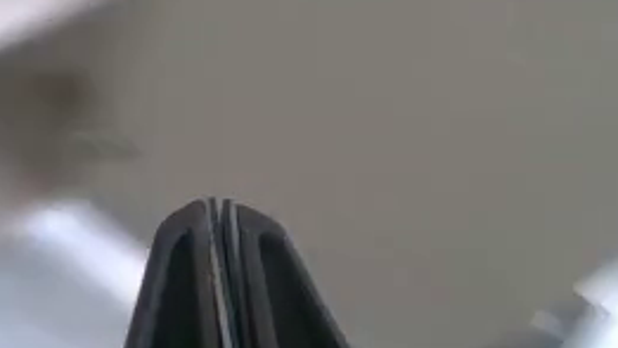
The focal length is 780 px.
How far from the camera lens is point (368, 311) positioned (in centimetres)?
64.9

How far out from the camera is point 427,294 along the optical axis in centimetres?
61.2

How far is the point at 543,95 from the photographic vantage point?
1.597 feet

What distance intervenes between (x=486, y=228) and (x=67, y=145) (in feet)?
1.240

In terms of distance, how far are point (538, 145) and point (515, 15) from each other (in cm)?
8.4

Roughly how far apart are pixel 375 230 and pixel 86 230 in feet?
1.413

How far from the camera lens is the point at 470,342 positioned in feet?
2.036

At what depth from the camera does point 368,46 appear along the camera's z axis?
516 millimetres

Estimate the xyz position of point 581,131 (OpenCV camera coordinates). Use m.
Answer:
(0.154, -0.022, 0.490)

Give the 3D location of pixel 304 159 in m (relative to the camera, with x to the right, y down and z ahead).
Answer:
(-0.006, -0.009, 0.588)

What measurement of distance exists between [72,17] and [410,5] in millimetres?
283

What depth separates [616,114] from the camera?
47.7 cm

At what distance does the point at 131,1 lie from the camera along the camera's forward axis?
579 millimetres

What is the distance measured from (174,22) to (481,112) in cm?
22.5

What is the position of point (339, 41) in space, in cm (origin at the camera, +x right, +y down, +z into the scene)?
(1.7, -8.4, 52.4)

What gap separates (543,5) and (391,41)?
0.090m

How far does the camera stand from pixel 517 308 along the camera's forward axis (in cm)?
58.3

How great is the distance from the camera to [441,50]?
49.8 cm
